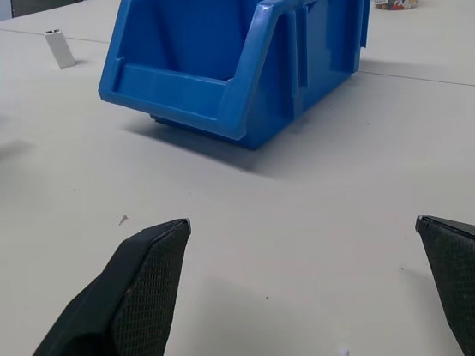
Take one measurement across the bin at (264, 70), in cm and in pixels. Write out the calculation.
Actual size ~ 17.3 cm
Opposite edges: (104, 70), (357, 70)
Size in pixels = 357 - 104 = 253 px
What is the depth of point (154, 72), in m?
0.194
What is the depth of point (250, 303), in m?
0.116
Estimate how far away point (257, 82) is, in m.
0.163
